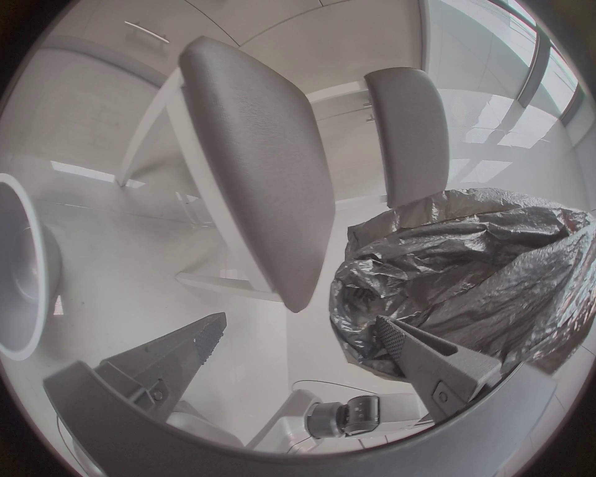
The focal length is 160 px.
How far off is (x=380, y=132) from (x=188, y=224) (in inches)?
25.49

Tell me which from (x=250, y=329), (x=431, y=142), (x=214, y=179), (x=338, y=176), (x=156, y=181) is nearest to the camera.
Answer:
(x=214, y=179)

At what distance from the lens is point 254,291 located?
26.8cm

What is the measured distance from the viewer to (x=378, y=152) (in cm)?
70.0

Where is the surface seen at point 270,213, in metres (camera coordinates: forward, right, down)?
(0.153, -0.026, -0.025)

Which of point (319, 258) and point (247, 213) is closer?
point (247, 213)

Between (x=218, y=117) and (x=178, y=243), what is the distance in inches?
18.99

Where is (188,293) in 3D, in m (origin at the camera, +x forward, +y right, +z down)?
(0.462, -0.369, 0.184)

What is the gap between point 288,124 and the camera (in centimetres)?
19.8

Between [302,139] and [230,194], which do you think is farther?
[302,139]

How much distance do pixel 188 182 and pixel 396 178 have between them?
2.171 ft

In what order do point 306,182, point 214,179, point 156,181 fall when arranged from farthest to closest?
point 156,181
point 306,182
point 214,179

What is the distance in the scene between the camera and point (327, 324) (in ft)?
2.864

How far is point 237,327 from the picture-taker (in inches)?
25.27

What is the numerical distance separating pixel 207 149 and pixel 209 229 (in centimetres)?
50.7

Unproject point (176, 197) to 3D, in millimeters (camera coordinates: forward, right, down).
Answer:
(443, -398, -138)

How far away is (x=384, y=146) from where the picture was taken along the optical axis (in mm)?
360

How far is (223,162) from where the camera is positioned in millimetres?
123

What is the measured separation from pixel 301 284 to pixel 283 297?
30 mm

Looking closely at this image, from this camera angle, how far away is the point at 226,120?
0.107 metres

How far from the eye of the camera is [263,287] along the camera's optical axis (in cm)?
25.1

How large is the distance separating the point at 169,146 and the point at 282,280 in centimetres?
58.1

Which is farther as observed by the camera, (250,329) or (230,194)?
(250,329)
